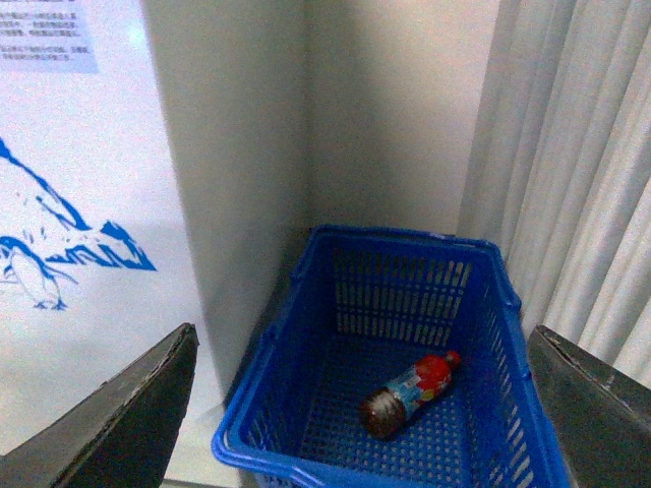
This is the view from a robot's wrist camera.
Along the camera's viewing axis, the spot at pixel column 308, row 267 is 62.1 cm out.
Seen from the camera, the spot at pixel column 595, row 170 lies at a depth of 36.6 cm.
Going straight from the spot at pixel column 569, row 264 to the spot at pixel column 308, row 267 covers 34.8 cm.
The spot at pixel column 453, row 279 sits 69.7 cm from the camera.
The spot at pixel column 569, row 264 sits 40.1 cm from the camera.
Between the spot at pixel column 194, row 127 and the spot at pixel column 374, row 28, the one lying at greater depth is the spot at pixel column 374, row 28.
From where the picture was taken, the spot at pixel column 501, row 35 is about 56.3 cm away.
